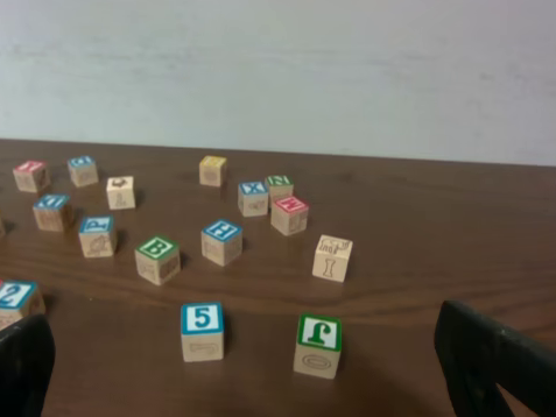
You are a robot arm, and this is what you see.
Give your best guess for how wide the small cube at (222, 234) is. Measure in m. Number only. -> 0.039
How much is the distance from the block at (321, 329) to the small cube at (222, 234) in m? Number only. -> 0.135
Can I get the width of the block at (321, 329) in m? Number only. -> 0.030
